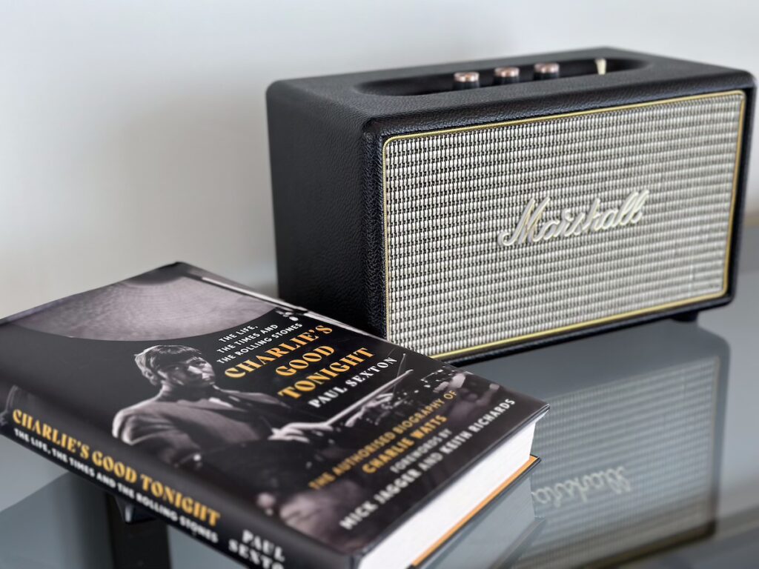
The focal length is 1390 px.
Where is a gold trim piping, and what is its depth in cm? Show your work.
Pixel: (542, 120)
Endpoints: (385, 265), (737, 175)
Size in the image = sqrt((737 - 385)^2 + (265 - 175)^2) = 363 px
Real size: about 29.2 cm
Distance from the camera = focal length * real size / size in the image = 1390 * 29.2 / 363 = 111.8 cm
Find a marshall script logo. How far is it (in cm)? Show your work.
Pixel: (572, 220)
Endpoints: (498, 233), (642, 208)
Size in the image = sqrt((642 - 498)^2 + (233 - 208)^2) = 146 px
Real size: about 11.8 cm
Distance from the camera = focal length * real size / size in the image = 1390 * 11.8 / 146 = 112.3 cm
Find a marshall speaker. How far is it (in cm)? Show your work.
Pixel: (510, 196)
Endpoints: (275, 212), (746, 178)
Size in the image = sqrt((746 - 275)^2 + (212 - 178)^2) = 472 px
Real size: about 37.8 cm
Distance from the camera = focal length * real size / size in the image = 1390 * 37.8 / 472 = 111.3 cm
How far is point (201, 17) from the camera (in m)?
1.20
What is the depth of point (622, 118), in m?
1.11
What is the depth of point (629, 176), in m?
1.14
